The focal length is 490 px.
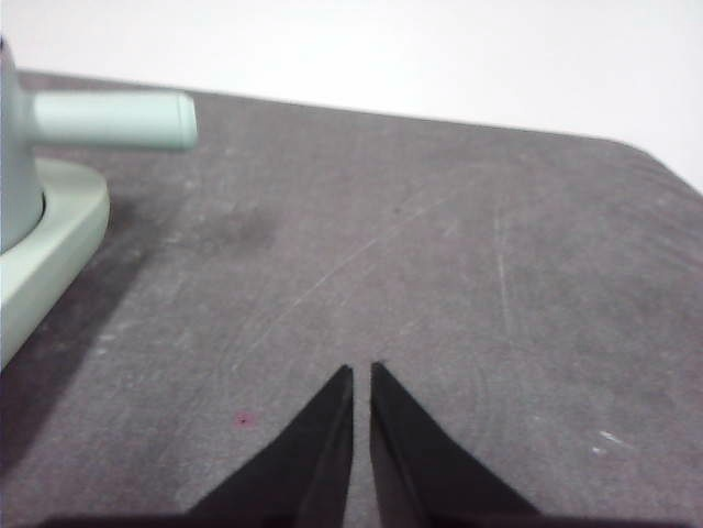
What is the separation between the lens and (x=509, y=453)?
252mm

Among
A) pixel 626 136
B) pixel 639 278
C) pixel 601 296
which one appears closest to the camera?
pixel 601 296

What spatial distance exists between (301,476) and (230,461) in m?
0.173

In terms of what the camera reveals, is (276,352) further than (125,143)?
Yes

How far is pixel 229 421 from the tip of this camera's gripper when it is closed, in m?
0.148

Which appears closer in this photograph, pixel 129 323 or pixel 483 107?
pixel 129 323

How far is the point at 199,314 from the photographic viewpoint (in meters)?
0.307

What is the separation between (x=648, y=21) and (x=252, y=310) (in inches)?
25.33

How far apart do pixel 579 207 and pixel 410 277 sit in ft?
0.813

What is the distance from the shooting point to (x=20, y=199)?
25.0 cm

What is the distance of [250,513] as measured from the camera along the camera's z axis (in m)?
0.066

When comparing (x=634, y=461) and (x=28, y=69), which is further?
(x=28, y=69)

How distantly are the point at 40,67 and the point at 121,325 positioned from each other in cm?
55.9

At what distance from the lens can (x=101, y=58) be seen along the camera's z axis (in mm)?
660

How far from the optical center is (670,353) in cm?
33.3

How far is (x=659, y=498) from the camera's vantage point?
0.788 feet

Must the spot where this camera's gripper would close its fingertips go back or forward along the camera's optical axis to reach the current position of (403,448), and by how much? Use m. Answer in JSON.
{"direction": "back", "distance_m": 0.041}

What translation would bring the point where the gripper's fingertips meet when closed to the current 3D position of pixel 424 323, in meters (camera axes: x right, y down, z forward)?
(0.042, 0.011, 0.205)

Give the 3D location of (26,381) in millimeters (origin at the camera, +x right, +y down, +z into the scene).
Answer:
(-168, 60, 250)

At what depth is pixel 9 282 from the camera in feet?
0.744

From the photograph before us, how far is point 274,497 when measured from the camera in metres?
0.070

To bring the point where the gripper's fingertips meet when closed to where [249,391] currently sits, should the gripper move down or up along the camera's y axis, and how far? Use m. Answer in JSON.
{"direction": "down", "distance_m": 0.039}

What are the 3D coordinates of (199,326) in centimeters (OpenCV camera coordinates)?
(-9.7, 3.8, 29.9)

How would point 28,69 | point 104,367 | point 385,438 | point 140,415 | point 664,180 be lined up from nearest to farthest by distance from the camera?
1. point 385,438
2. point 140,415
3. point 104,367
4. point 664,180
5. point 28,69

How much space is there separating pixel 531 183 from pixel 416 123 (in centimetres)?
20.0

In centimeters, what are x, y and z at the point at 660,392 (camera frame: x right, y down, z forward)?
(18.2, 7.9, 30.2)

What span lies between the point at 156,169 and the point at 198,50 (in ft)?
0.911
